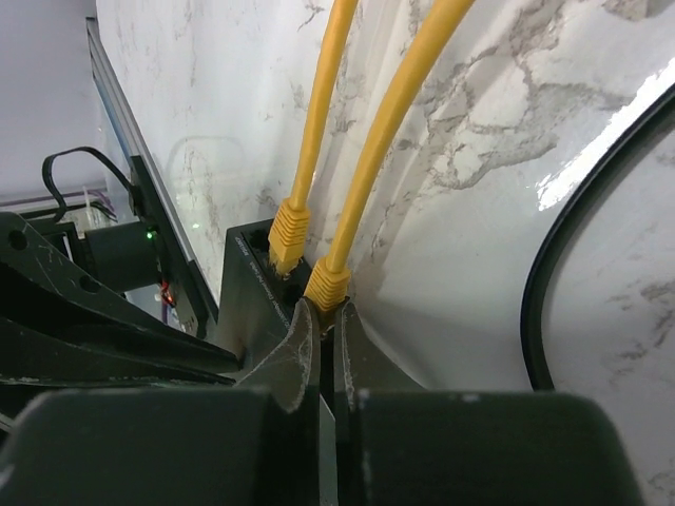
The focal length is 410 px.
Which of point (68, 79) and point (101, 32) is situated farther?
point (68, 79)

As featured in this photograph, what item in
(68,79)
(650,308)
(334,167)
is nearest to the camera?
(650,308)

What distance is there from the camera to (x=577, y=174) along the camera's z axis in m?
0.080

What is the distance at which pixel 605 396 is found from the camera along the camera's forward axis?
0.282ft

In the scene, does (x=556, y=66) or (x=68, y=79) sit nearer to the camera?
(x=556, y=66)

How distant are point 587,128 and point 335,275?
0.080 meters

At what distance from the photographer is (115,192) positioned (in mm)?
634

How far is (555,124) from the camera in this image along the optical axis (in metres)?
0.081

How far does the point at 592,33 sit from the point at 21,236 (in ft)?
0.632

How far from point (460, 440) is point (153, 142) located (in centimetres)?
39.2

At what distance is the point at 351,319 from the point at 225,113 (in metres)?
0.147

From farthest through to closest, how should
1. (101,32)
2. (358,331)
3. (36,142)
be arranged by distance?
(36,142) > (101,32) > (358,331)

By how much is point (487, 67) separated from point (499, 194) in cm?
2.8

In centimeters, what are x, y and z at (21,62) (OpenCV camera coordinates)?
(-38.3, -23.4, 49.8)

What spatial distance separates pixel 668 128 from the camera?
0.067 metres

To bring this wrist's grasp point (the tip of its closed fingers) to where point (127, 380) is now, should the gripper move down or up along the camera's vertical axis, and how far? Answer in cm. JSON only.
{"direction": "down", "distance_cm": 3.2}

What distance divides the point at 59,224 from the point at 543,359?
1.248 feet

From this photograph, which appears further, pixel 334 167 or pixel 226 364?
pixel 226 364

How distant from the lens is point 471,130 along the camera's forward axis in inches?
3.82

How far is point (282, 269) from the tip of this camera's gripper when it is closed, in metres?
0.031

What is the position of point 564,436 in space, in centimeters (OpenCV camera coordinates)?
(1.8, 1.4, 3.1)

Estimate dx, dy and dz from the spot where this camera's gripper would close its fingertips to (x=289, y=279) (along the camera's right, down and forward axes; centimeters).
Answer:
(-1.7, -1.0, 2.1)

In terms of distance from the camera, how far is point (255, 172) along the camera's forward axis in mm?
203

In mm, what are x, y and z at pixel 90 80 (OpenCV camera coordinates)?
(-334, -236, 555)

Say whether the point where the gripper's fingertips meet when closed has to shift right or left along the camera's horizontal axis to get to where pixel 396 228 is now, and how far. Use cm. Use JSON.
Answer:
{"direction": "right", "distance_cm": 2.1}

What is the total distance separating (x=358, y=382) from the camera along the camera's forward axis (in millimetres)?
78

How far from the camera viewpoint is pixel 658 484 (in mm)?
82
